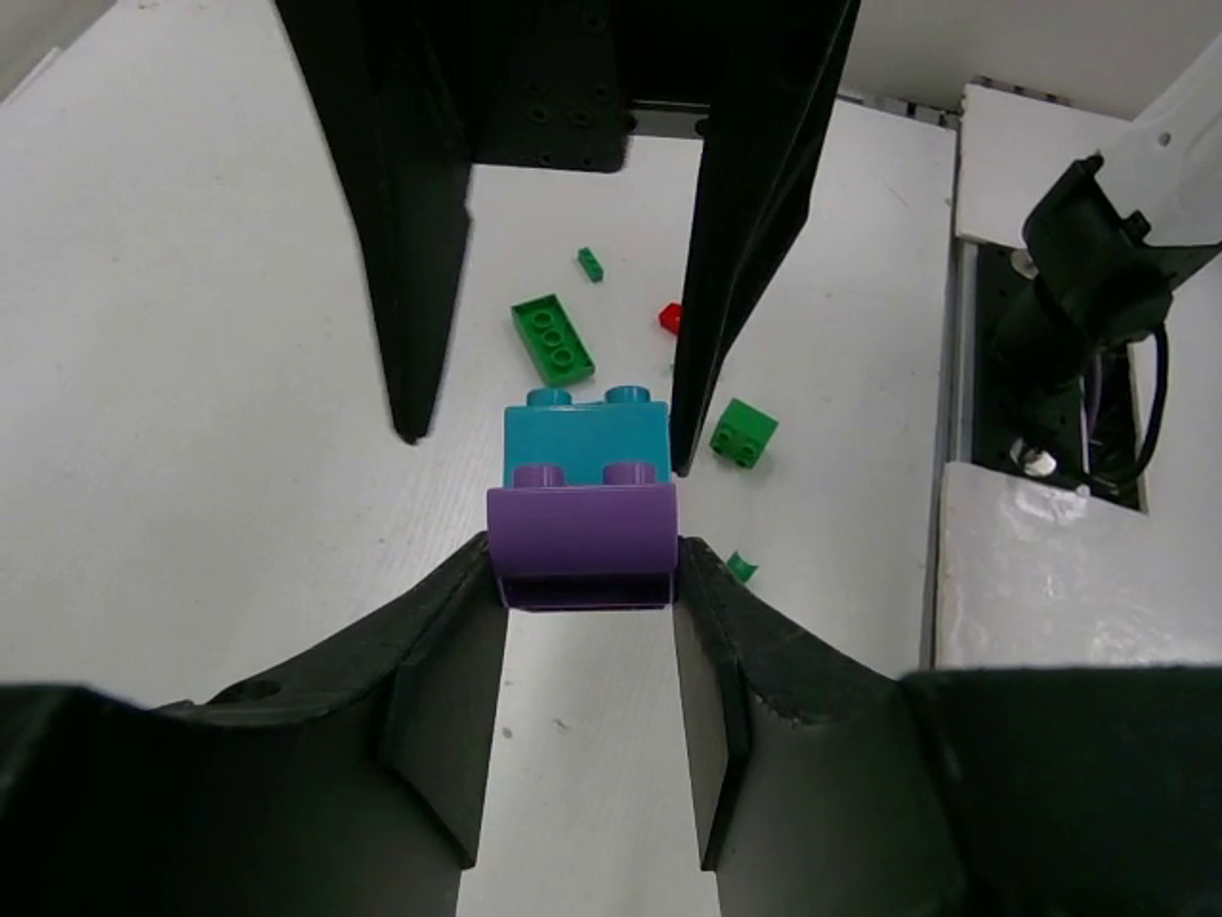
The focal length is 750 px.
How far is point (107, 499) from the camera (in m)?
0.412
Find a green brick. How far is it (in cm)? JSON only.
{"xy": [558, 352], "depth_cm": 47.4}
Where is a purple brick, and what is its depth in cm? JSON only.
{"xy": [596, 545], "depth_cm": 12.6}
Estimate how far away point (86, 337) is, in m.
0.459
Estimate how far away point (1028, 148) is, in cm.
62.1
